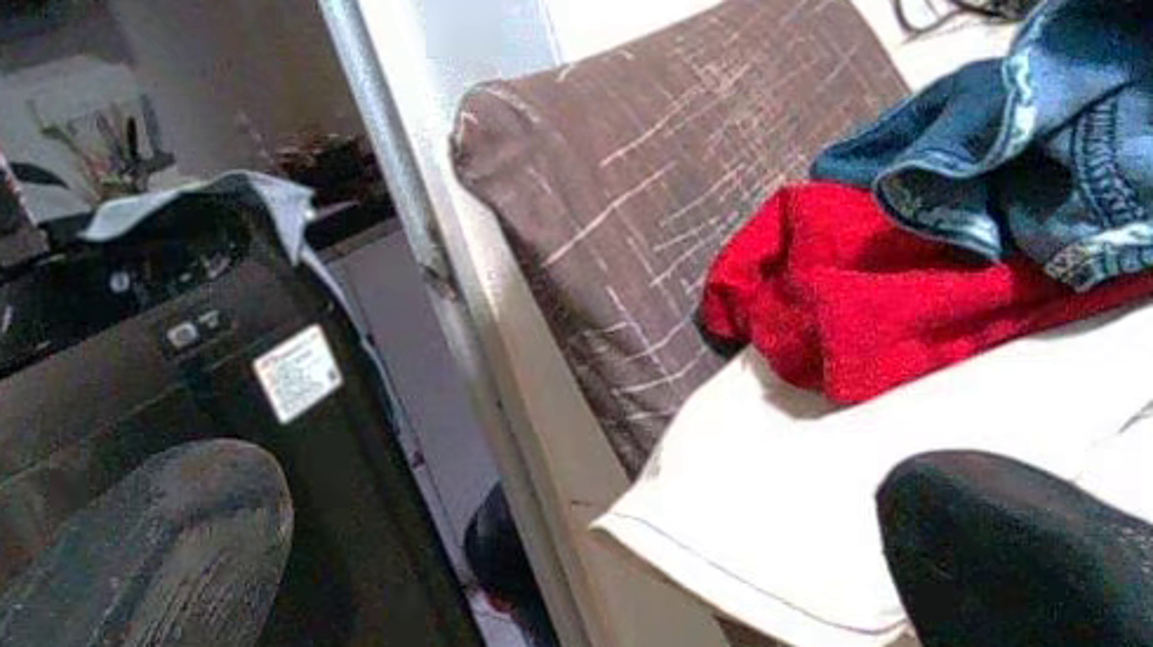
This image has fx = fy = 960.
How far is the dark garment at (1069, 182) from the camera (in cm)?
31.3
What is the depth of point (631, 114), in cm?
50.6
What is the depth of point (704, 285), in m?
0.47
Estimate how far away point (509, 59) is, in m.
0.61
